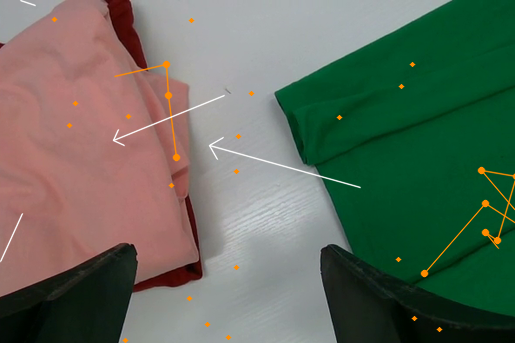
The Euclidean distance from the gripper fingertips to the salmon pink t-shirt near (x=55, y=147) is 191 mm.
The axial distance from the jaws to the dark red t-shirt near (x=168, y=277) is 51 mm.
